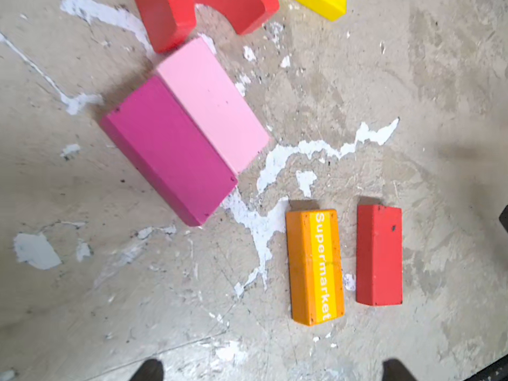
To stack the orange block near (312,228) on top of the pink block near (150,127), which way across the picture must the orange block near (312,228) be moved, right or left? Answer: left
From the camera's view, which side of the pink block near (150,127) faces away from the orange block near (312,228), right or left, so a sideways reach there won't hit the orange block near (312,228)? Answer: left
